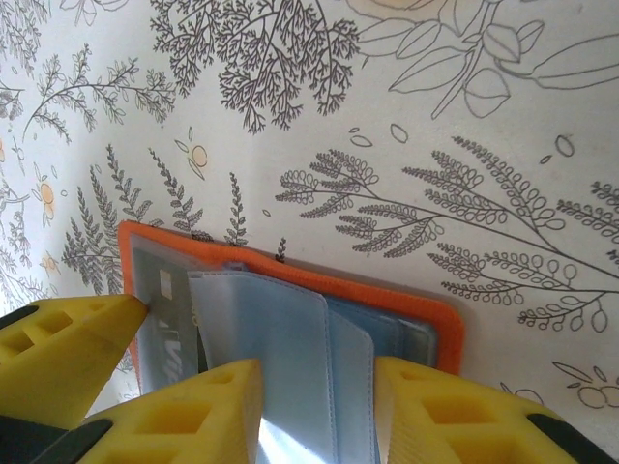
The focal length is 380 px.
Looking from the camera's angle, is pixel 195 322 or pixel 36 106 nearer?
pixel 195 322

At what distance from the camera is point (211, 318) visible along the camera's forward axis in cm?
13.4

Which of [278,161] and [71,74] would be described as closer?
[278,161]

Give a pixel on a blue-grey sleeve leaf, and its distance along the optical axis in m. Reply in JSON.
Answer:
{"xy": [280, 329], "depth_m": 0.120}

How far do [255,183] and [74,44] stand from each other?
11.0 cm

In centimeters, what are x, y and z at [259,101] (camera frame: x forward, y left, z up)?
(11.2, 1.6, 3.9)

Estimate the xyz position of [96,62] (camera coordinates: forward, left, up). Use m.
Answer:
(0.152, 0.088, 0.069)

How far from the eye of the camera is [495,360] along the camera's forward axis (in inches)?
3.61

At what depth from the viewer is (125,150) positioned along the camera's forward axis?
0.508 ft

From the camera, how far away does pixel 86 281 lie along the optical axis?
0.656 feet

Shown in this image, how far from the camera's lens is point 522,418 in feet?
0.20

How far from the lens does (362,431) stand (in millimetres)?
110

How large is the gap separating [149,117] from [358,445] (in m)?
0.13

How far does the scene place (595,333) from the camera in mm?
79

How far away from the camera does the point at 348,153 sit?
10.1 cm

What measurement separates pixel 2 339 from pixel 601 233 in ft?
0.59

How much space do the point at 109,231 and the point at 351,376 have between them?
0.13 meters

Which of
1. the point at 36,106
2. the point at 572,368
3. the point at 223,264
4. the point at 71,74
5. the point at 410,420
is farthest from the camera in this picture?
the point at 36,106
